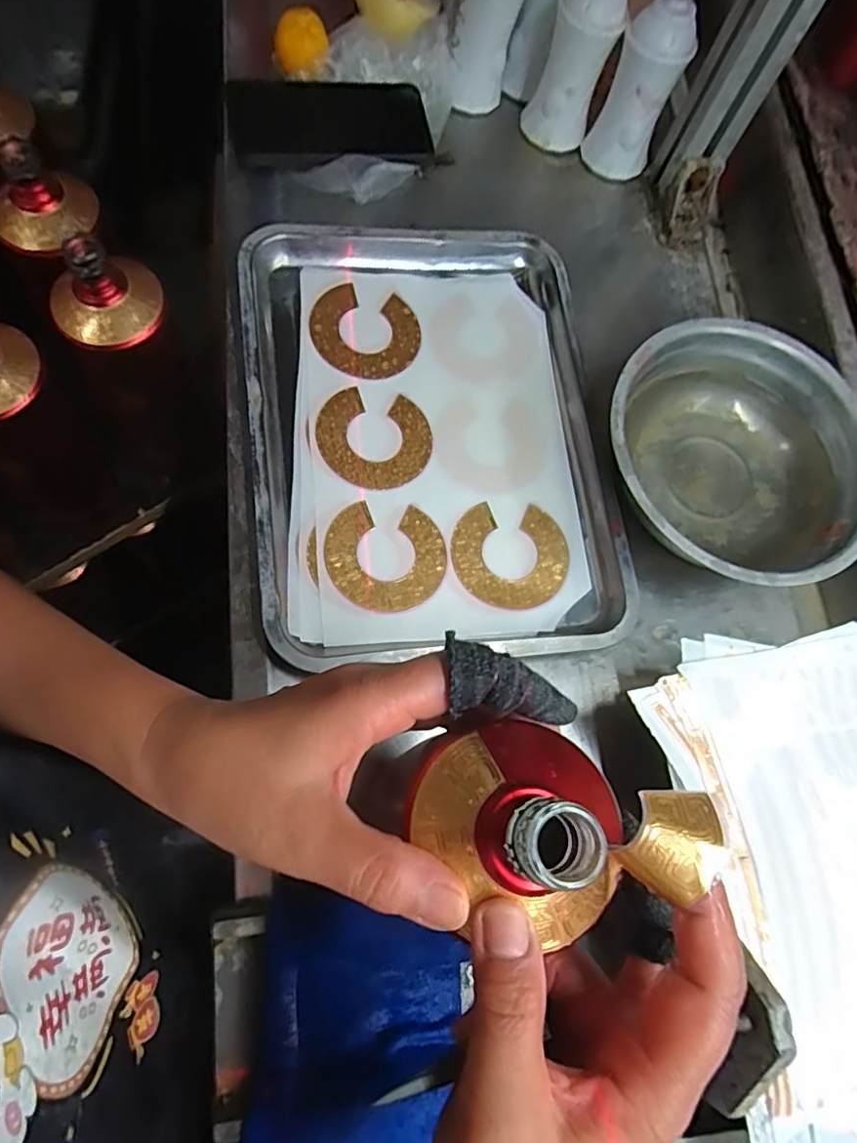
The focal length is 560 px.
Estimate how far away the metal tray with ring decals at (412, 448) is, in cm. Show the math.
Edges: (395, 230), (395, 661)
Real size ≈ 31.5 cm
Size in the image = 661 - 230 = 431 px
Distance from the camera = focal length × real size / size in the image = 560 × 31.5 / 431 = 40.9 cm
